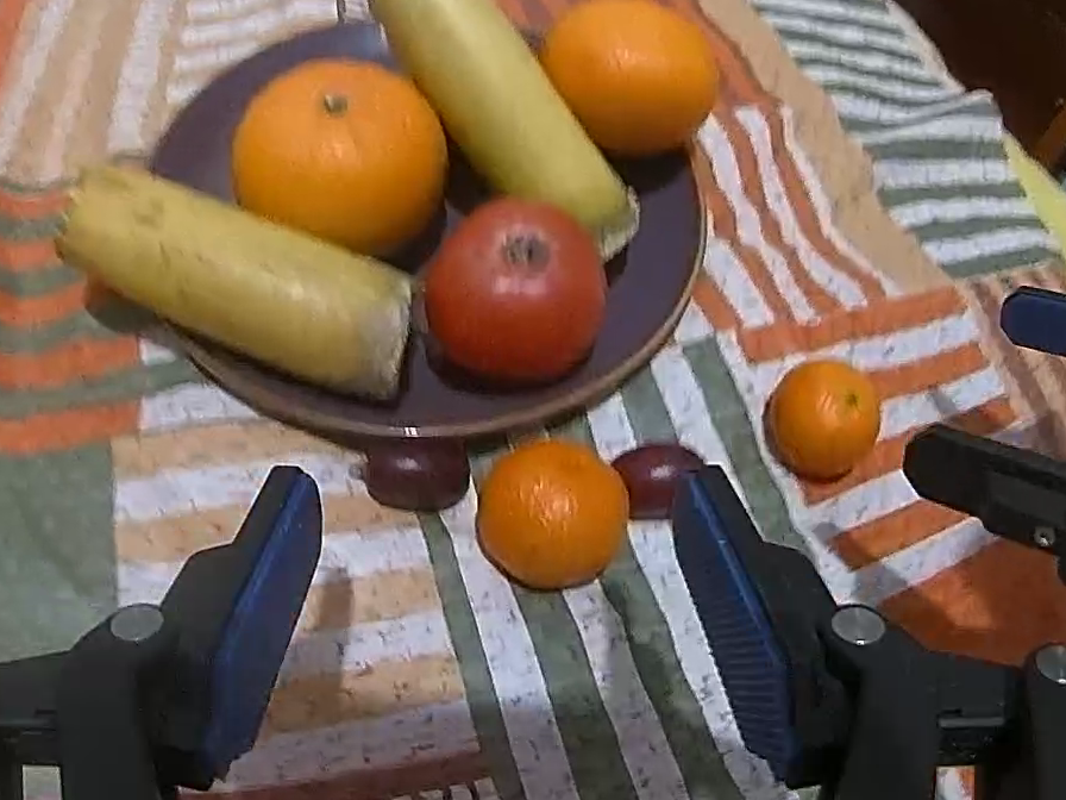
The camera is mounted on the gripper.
1. Which of the small orange at (343, 147) or the smooth red tomato at (514, 286) has the larger y coordinate if y increases upward in the image?
the small orange
2. If the small orange at (343, 147) is dragged toward the smooth red tomato at (514, 286), which side of the small orange at (343, 147) trails, left or right?
left
3. To help someone find the smooth red tomato at (514, 286), should I tell them to look right of the small orange at (343, 147) in the image?
yes
